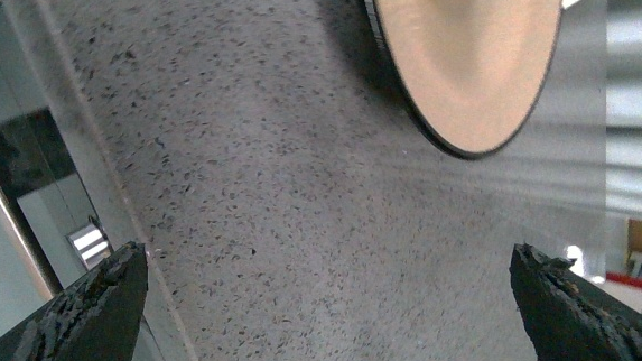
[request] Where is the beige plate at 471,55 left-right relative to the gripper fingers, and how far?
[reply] Close to 10.0 centimeters right.
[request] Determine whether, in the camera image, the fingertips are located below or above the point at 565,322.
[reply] The fingertips appear above the point at 565,322 in the camera image.
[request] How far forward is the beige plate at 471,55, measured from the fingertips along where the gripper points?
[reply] 17.6 centimeters in the pointing direction.
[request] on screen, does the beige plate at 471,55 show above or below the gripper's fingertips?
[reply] In the camera image, the beige plate at 471,55 is above the gripper's fingertips.
